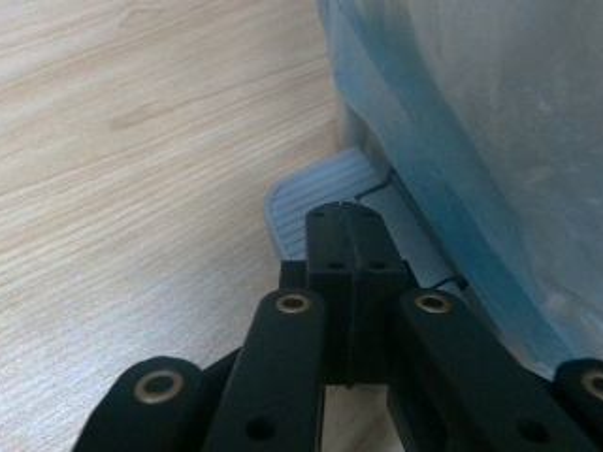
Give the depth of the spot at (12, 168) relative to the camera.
14.0 cm
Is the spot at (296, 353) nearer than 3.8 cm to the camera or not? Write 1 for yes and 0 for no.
0
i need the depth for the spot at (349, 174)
12.7 cm
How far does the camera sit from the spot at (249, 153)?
14.8 cm
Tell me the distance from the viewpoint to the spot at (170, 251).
12.7 cm
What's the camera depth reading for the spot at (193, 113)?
15.7 cm
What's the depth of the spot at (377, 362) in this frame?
8.1 cm
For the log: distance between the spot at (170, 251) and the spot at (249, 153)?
4.6 cm
